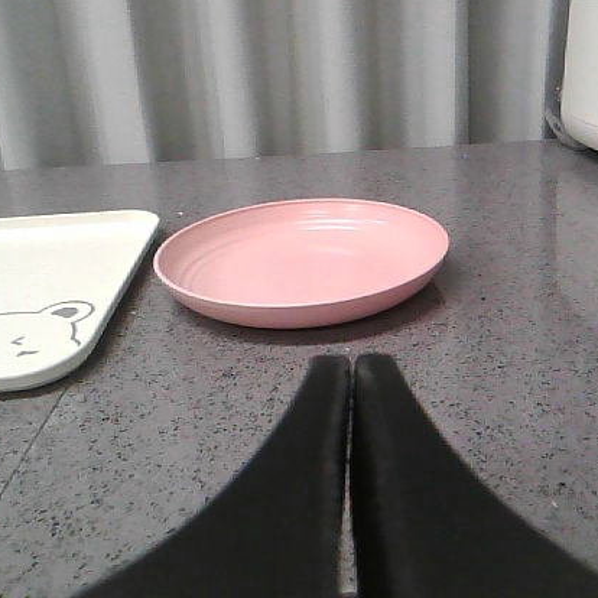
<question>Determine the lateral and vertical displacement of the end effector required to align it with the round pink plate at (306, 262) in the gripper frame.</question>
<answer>Left: 2.9 cm / down: 13.1 cm</answer>
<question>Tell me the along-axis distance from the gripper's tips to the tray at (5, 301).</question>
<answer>32.2 cm</answer>
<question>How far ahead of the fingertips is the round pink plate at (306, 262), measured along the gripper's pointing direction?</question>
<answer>36.1 cm</answer>
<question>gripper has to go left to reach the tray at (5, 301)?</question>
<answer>Yes</answer>
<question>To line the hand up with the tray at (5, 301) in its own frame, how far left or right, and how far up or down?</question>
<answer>Left: 22.2 cm / down: 14.0 cm</answer>
